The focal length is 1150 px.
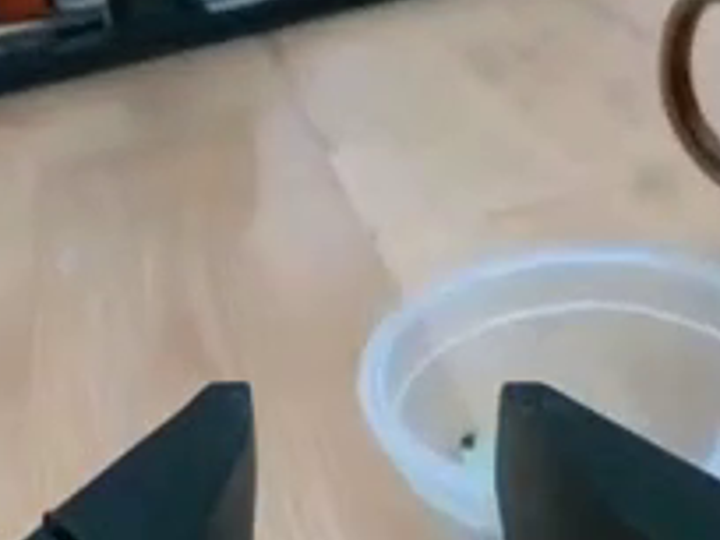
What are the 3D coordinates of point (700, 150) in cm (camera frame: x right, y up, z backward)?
(11.1, 4.0, -38.2)

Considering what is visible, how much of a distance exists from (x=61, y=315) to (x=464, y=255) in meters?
0.159

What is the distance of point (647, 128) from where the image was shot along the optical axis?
502 mm

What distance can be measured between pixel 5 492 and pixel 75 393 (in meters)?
0.050

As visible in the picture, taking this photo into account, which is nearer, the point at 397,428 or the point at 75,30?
the point at 397,428

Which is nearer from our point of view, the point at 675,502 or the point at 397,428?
the point at 675,502

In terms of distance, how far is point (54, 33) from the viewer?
0.736 metres

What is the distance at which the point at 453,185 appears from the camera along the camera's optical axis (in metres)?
0.486

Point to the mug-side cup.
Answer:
(591,404)

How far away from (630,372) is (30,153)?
39.9 centimetres

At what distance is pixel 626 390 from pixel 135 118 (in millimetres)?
384

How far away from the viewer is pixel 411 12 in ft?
2.343

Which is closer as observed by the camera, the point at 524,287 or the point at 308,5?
the point at 524,287

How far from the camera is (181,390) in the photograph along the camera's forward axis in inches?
15.10

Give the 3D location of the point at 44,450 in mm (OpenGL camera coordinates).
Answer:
(-104, -59, -366)

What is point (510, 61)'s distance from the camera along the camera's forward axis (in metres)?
0.600

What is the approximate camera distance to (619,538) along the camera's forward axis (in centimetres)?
7.9

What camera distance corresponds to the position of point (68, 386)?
0.397 meters
